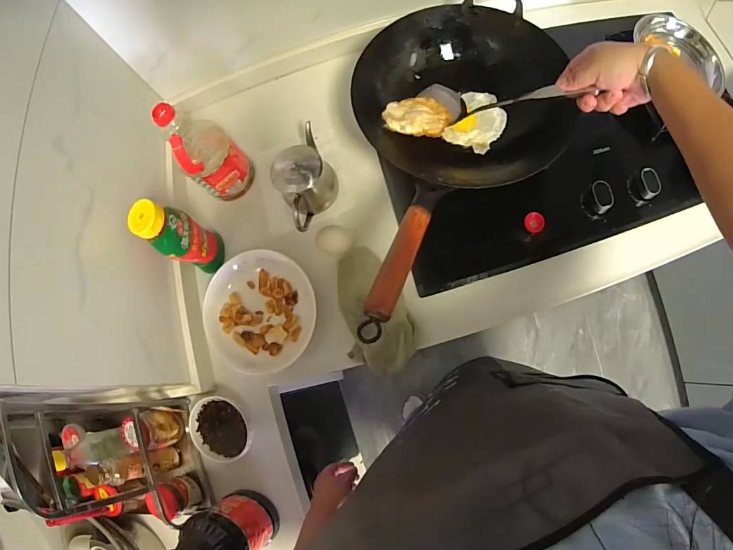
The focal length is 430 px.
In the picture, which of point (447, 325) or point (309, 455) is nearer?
point (447, 325)

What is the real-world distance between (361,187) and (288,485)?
0.542 metres

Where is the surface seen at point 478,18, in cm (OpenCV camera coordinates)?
(18.6, -42.9, 61.1)

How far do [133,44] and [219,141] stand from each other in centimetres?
29.6

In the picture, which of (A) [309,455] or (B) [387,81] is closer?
(B) [387,81]

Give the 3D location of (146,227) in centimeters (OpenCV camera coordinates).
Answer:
(-31.3, -6.2, 55.3)

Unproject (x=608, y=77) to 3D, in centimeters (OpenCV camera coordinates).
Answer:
(25.2, -20.2, 36.2)

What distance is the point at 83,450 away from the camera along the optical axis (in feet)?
2.006

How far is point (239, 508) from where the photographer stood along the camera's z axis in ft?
1.939

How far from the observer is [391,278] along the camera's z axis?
1.576ft

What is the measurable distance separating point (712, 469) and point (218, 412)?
27.20 inches

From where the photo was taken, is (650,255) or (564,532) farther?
(650,255)

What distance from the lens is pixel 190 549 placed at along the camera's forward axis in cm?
45.8

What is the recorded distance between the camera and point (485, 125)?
2.124 ft

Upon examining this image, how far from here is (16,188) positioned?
381 mm

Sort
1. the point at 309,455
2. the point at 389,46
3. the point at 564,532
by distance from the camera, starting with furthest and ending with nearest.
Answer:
the point at 309,455, the point at 389,46, the point at 564,532

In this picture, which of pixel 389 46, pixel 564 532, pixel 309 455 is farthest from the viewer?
pixel 309 455

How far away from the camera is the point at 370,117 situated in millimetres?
610

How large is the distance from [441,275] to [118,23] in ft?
2.866

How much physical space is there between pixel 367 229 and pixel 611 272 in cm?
42.8

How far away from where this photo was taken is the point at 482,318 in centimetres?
65.6

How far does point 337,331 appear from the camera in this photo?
698 mm

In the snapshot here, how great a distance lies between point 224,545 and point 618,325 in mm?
1404
